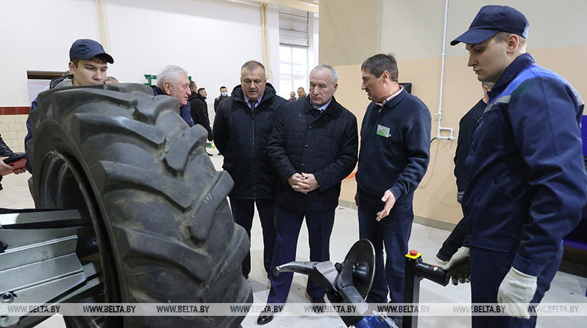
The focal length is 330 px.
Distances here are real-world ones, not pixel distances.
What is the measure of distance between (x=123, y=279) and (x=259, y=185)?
66.9 inches

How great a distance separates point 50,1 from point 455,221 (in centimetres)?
915

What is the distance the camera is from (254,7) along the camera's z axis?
10414 millimetres

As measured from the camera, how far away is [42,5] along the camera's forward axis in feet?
23.7

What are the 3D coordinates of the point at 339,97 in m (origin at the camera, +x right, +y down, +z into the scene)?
(0.62, -0.90, 4.42)

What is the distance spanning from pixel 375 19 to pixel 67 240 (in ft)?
12.8

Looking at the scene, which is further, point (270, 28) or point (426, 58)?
point (270, 28)

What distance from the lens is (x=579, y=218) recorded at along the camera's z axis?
110cm

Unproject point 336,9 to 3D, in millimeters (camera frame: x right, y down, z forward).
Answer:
(554, -2004, 4230)

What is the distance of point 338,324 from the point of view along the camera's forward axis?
2102 mm

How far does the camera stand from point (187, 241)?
2.26 ft

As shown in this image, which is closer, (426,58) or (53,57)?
(426,58)

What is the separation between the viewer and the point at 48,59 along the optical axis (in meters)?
7.40

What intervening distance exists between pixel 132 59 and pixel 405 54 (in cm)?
735

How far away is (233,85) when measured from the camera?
419 inches

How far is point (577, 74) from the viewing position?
2.73 m

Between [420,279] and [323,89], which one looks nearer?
[420,279]

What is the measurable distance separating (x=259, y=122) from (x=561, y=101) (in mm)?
1702

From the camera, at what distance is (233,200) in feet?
8.10

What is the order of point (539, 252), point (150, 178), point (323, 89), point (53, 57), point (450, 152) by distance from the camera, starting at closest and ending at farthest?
point (150, 178)
point (539, 252)
point (323, 89)
point (450, 152)
point (53, 57)

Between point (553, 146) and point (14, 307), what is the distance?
62.0 inches

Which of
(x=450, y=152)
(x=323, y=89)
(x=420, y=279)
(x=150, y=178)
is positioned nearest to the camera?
(x=150, y=178)

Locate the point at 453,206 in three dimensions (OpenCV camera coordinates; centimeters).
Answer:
(172, 46, 353)
